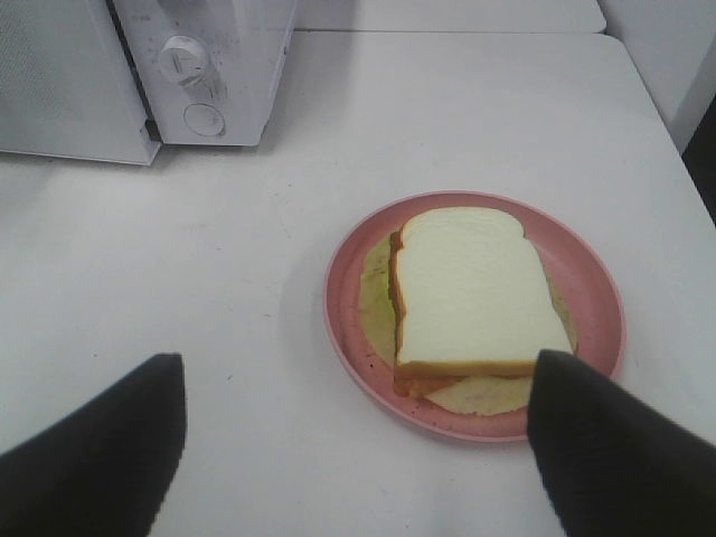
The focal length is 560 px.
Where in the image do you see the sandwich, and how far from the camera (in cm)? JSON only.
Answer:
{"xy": [474, 298], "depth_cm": 37.1}

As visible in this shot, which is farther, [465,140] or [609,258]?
[465,140]

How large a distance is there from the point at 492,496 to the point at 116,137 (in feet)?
1.44

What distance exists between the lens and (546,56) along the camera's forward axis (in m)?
0.66

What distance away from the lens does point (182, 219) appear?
0.49 meters

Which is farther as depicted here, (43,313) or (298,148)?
(298,148)

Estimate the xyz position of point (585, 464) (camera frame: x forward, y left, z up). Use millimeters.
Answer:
(98, -39, -38)

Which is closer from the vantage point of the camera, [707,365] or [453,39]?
[707,365]

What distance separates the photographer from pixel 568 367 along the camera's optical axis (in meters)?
0.11

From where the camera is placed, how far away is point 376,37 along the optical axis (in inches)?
26.99

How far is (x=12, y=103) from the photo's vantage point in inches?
19.81

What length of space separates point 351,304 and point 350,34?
1.339 feet

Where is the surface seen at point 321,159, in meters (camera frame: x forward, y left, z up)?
(0.539, 0.035, 0.085)

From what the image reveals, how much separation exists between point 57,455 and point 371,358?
325 mm

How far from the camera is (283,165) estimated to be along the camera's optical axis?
1.753 ft

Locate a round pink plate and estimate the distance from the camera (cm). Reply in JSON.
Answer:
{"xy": [352, 319], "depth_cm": 41.2}

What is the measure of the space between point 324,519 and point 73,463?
287 mm

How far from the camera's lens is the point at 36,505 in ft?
0.22

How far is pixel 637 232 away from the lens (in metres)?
0.48
